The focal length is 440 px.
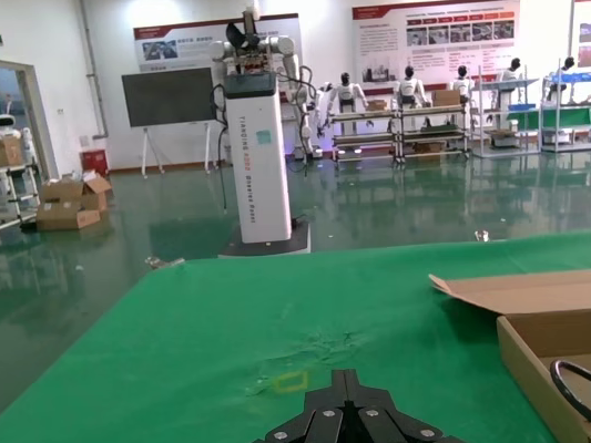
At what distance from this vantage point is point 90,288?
3048mm

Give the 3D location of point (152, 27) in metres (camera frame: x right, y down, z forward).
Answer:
(-2.144, -2.924, 6.581)

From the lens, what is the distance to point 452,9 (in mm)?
6204

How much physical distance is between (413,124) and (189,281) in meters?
5.59

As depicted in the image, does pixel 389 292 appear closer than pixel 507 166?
Yes

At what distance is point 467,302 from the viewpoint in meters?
0.61

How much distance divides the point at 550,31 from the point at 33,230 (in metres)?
7.17

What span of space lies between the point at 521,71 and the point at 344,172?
125.69 inches

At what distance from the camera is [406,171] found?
204.55 inches

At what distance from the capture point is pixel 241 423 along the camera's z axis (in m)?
0.44

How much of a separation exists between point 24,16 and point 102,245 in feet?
12.94

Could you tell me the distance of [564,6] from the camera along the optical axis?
6026 mm

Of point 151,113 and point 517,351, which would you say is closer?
point 517,351

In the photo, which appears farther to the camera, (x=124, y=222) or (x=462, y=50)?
(x=462, y=50)

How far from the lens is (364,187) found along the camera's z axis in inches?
183.21

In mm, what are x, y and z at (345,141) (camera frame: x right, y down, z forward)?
(684, -1095, 5916)

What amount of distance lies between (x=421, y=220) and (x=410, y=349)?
3108 millimetres

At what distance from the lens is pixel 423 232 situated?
3.27 metres

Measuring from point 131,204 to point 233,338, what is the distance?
4.84 metres

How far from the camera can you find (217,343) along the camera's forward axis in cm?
60.2

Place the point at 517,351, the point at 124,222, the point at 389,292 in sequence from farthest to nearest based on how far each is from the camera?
the point at 124,222 > the point at 389,292 > the point at 517,351

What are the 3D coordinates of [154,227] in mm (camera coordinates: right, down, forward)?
(-1346, 58, 4226)

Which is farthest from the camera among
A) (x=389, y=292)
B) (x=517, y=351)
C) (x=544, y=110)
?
(x=544, y=110)
